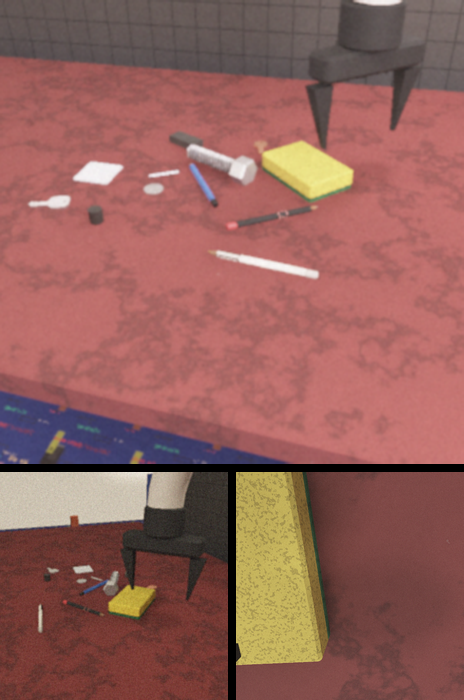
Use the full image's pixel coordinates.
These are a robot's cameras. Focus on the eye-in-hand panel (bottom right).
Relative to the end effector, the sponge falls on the left.
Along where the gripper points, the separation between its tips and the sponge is 0.024 m.
